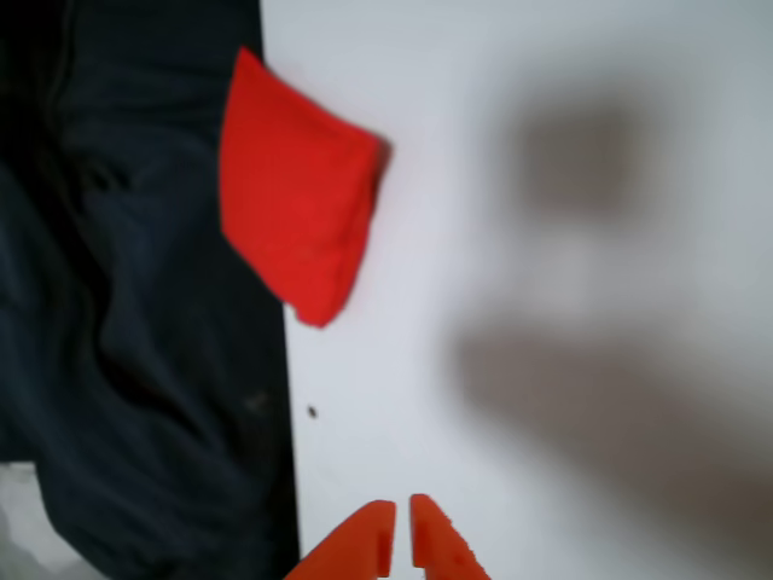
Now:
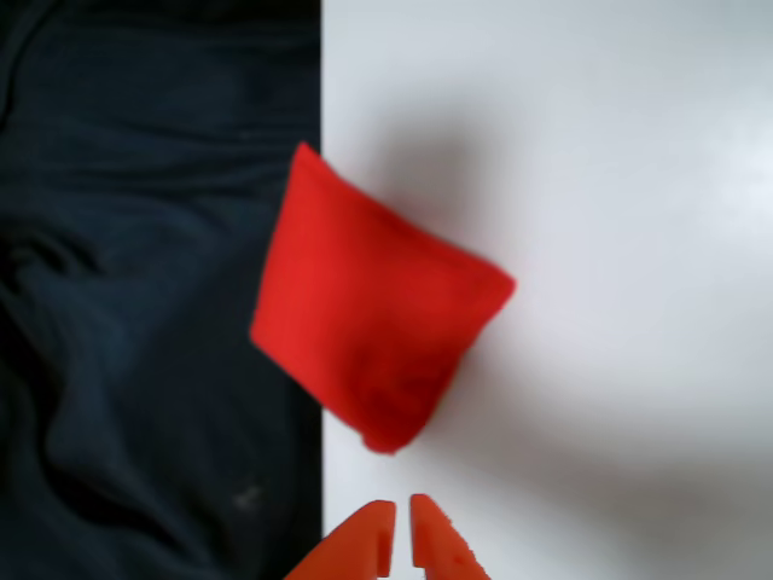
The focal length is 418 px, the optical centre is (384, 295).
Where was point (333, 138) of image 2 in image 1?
[273, 39]
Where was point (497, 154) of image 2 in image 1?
[394, 39]
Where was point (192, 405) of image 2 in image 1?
[206, 313]
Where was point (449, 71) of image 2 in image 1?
out of view
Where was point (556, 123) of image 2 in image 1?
out of view
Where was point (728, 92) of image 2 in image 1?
out of view
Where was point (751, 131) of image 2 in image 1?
out of view
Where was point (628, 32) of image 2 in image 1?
out of view
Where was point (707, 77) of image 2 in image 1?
out of view
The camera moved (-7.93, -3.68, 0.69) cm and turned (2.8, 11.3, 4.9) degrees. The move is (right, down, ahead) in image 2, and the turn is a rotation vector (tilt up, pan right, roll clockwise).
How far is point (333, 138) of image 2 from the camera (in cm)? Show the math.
In image 1: (273, 39)
Lens distortion: small
With the camera's turn undone = (273, 39) rotated by (-2.8, -11.3, -4.9) degrees = (161, 62)
Disparity in x = 161 - 333 = -172 px
Pixels from centre = 161 - 384 = -223 px
Depth = (focal length * move right - pixels from centre * move ahead) / disparity = (418 * (-7.93) - (-223) * 0.69) / (-172) = (-3314.74 - (-153.87)) / (-172) = -3160.87 / (-172) = 18.4 cm
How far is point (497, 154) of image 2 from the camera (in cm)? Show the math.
In image 1: (394, 39)
Lens distortion: small
With the camera's turn undone = (394, 39) rotated by (-2.8, -11.3, -4.9) degrees = (291, 65)
Disparity in x = 291 - 497 = -206 px
Pixels from centre = 291 - 384 = -93 px
Depth = (focal length * move right - pixels from centre * move ahead) / disparity = (418 * (-7.93) - (-93) * 0.69) / (-206) = (-3314.74 - (-64.17)) / (-206) = -3250.57 / (-206) = 15.8 cm
